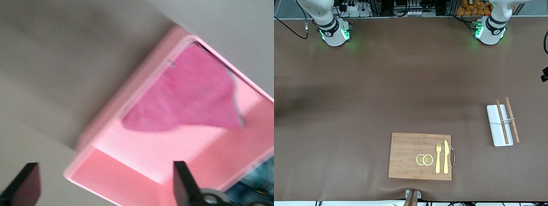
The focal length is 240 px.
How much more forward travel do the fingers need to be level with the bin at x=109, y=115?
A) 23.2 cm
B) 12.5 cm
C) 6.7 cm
A
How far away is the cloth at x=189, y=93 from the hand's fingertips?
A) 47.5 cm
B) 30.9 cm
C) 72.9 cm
B
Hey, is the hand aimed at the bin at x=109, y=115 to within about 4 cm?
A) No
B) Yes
B
